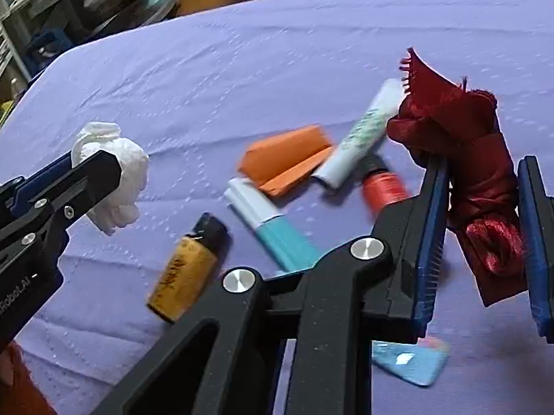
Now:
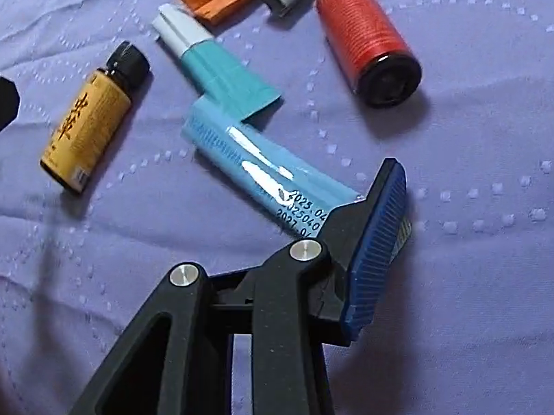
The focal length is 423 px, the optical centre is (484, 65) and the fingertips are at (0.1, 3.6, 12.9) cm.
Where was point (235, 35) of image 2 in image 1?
[297, 209]
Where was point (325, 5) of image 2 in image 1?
[369, 193]
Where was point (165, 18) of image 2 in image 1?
[236, 192]
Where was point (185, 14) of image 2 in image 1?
[252, 188]
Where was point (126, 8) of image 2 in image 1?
[194, 171]
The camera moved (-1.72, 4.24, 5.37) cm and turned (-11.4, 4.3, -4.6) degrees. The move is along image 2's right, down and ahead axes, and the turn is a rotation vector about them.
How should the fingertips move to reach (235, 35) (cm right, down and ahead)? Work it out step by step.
Same point in image 1: (297, 209)
Lens distortion: too large to triangulate
Depth by eye: about 16.3 cm
Right of the camera: about -11.0 cm
Down from the camera: about -1.3 cm
From the fingertips = (right, down, depth) - fingertips = (-11.0, -1.3, 16.3) - (0.1, 3.6, 12.9) = (-11.1, -4.9, 3.4) cm
Between the fingers? no
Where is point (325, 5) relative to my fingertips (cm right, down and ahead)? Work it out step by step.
Same point in image 1: (369, 193)
Lens distortion: too large to triangulate
Depth by eye: about 15.1 cm
Right of the camera: about -6.0 cm
Down from the camera: about -2.3 cm
From the fingertips = (right, down, depth) - fingertips = (-6.0, -2.3, 15.1) - (0.1, 3.6, 12.9) = (-6.1, -5.9, 2.2) cm
Between the fingers? no
